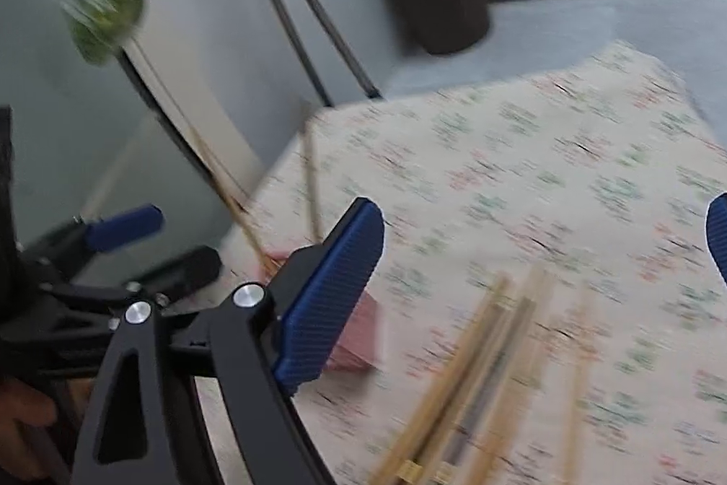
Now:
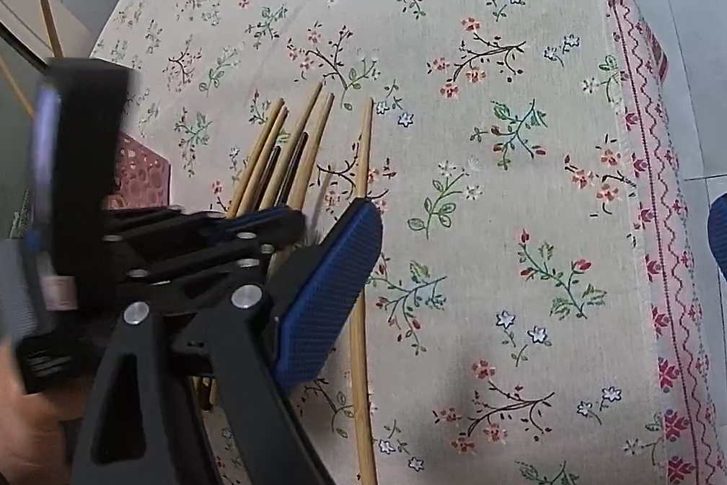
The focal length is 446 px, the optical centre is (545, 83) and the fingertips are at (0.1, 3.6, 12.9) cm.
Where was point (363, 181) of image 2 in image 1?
[581, 337]
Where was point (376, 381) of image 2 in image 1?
[579, 475]
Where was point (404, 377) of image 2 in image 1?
[604, 471]
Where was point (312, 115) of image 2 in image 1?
[535, 287]
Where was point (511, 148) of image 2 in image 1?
[696, 317]
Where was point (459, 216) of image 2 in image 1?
[655, 361]
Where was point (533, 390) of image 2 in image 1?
[702, 474]
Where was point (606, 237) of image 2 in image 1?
out of view
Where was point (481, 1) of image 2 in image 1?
[667, 211]
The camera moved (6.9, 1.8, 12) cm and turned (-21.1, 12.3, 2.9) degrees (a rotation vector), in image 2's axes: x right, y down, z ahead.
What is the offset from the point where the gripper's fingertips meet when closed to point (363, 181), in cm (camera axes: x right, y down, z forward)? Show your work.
In image 1: (581, 337)
Lens distortion: too large to triangulate
Estimated depth ≈ 24.1 cm
Right of the camera ≈ -10.6 cm
Down from the camera ≈ 5.7 cm
Offset = (right, down, depth) - fingertips = (-10.6, 5.7, 24.1) - (0.1, 3.6, 12.9) = (-10.7, 2.1, 11.2) cm
Would closing now pinch that exact spot? no
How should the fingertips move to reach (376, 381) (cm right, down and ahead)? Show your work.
In image 1: (579, 475)
Lens distortion: too large to triangulate
Estimated depth ≈ 18.4 cm
Right of the camera ≈ -9.0 cm
Down from the camera ≈ 15.7 cm
Offset = (right, down, depth) - fingertips = (-9.0, 15.7, 18.4) - (0.1, 3.6, 12.9) = (-9.1, 12.1, 5.5) cm
Would closing now pinch that exact spot? no
